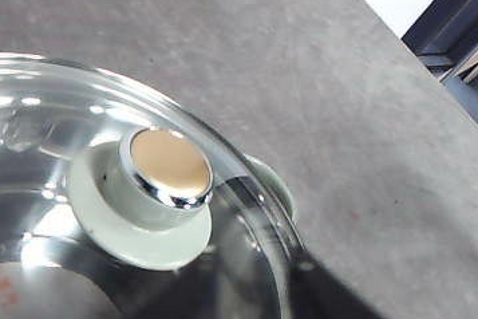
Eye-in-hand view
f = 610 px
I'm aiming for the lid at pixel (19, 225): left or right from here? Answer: Going by the photo, left.
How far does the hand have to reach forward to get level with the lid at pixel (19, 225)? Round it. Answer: About 17cm.
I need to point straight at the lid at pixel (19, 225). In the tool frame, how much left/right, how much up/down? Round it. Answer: Shift 12cm left and 8cm down.
